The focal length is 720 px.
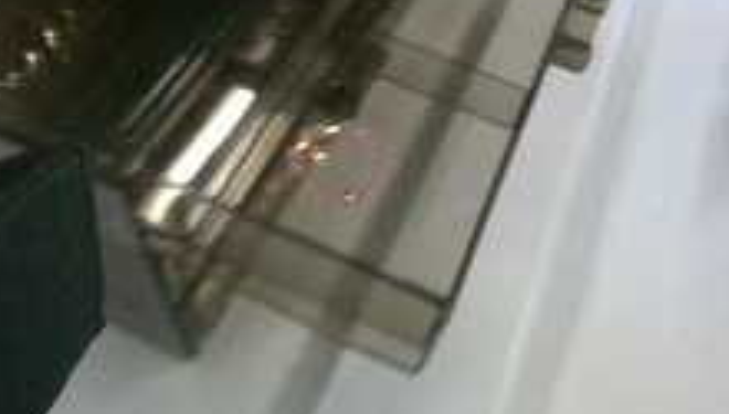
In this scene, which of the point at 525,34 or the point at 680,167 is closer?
the point at 680,167

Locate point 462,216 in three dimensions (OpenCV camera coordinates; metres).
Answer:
(0.037, 0.003, 0.272)

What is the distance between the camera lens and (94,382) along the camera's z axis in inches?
9.19

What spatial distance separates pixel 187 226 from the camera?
16.5 cm

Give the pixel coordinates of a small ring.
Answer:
[336, 157]

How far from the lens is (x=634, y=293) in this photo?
259mm

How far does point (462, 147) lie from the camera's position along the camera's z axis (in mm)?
289

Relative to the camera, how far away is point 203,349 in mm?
242

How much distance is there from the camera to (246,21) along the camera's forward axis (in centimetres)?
18.5

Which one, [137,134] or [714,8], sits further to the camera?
[714,8]

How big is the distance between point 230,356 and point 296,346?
0.022 m

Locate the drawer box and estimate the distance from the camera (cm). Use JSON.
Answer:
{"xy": [230, 28], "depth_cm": 18.0}

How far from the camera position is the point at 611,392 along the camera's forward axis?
0.788 ft

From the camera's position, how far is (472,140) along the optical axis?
29.0 cm

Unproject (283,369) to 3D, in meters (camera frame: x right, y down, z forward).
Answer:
(-0.026, 0.052, 0.239)

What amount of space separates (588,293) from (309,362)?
0.101 m

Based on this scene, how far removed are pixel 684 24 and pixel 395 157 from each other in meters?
0.162

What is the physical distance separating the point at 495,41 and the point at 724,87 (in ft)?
0.340
